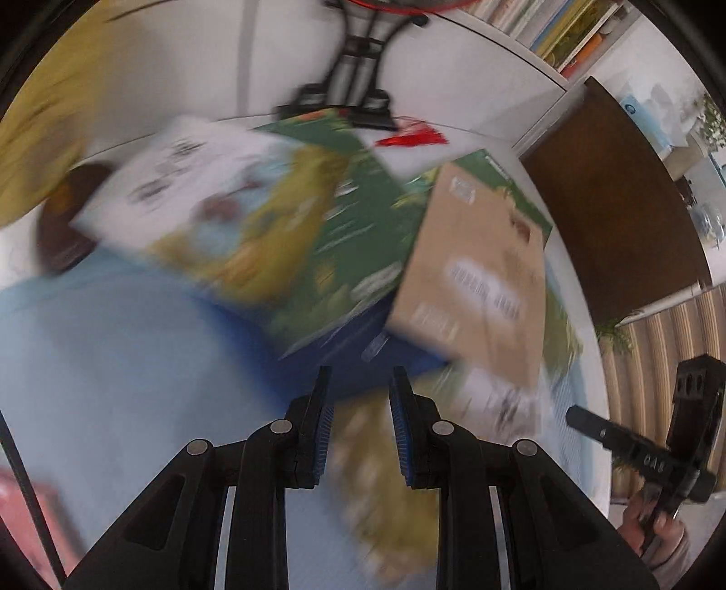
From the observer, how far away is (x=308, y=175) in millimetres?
221

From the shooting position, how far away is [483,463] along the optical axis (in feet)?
0.191

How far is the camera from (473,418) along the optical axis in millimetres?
192

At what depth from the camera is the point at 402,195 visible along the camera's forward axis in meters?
0.246

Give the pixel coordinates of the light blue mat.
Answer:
(114, 363)

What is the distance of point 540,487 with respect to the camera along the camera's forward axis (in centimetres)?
4.6

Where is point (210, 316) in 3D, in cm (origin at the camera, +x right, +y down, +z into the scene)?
(-10.3, 1.0, 17.6)

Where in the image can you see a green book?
(359, 236)

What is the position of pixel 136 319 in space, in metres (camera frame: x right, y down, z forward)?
(-0.165, 0.013, 0.159)

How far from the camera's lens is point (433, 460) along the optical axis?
0.222 ft

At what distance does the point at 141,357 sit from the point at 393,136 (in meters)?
0.338

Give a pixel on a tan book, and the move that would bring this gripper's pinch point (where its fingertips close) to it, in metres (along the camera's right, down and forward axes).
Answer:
(477, 282), offset (0.102, -0.052, 0.096)

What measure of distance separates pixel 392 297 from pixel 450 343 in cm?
5.6

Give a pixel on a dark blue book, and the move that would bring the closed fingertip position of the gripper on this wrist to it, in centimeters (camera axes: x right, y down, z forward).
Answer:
[363, 359], offset (0.3, 0.4, 5.8)

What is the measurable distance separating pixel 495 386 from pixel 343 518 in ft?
0.515

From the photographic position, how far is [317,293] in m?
0.193

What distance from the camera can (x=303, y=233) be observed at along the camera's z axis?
20.3cm

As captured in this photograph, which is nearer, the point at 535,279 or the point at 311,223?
the point at 311,223

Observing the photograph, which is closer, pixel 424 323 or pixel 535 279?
pixel 424 323

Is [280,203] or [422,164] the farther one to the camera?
[422,164]

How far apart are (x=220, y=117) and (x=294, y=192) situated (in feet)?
0.500
